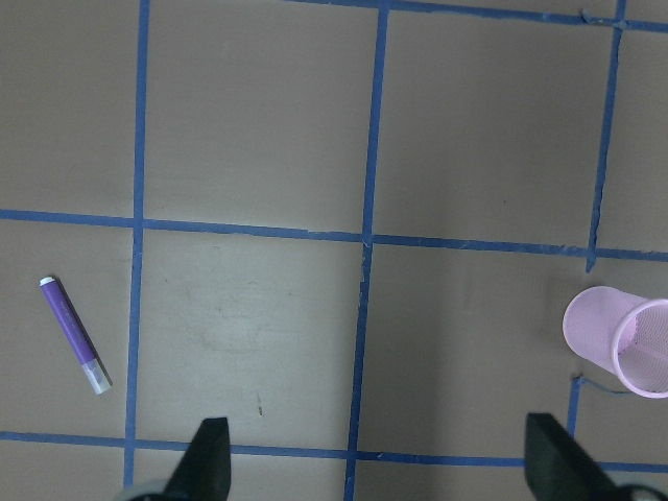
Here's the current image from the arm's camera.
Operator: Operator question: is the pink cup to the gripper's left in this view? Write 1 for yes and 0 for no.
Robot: 0
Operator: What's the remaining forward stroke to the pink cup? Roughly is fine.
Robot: 27 cm.
